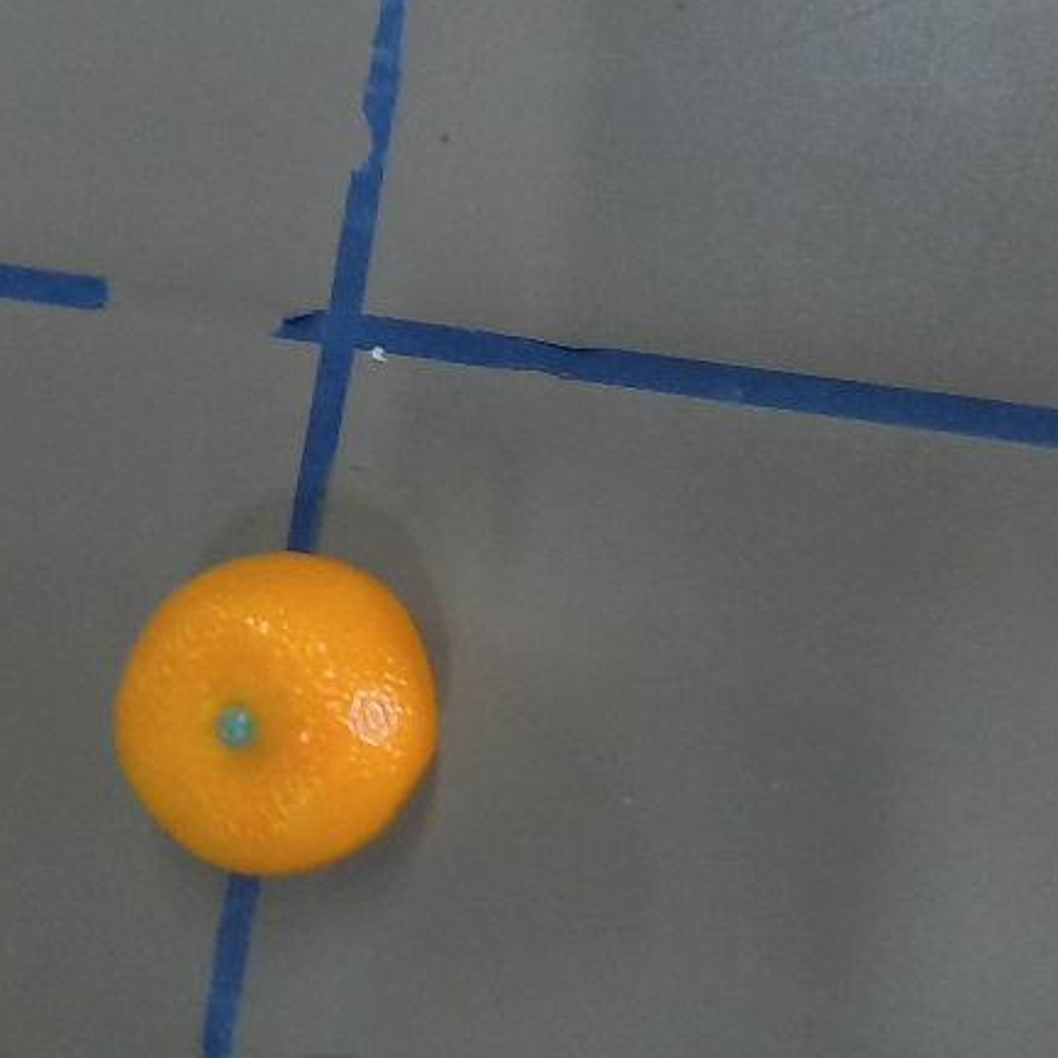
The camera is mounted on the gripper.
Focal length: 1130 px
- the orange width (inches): 2.9
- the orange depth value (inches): 10.1
